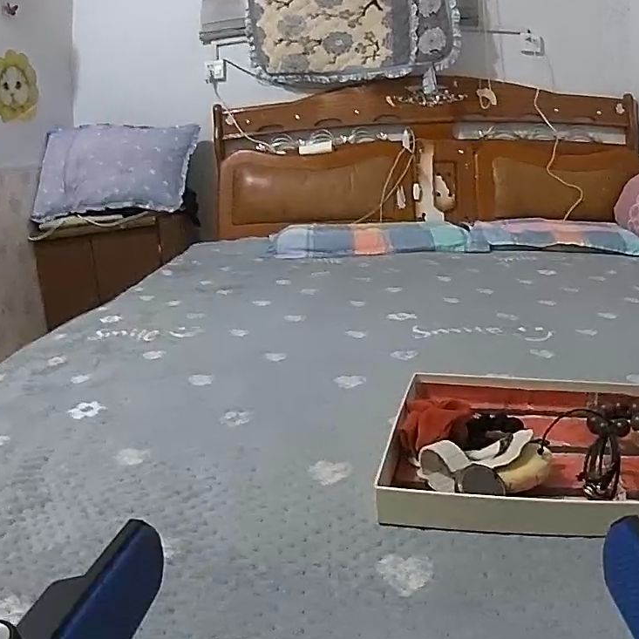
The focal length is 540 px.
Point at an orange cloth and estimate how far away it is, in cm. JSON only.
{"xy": [431, 422], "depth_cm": 46.3}
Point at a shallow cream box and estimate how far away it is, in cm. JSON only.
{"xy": [402, 505], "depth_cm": 39.7}
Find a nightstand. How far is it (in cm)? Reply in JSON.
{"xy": [86, 265], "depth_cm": 182.4}
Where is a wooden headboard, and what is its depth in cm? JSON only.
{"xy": [474, 146], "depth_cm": 198.4}
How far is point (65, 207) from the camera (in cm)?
175.3
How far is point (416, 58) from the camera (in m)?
1.806
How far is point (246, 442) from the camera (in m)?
0.533
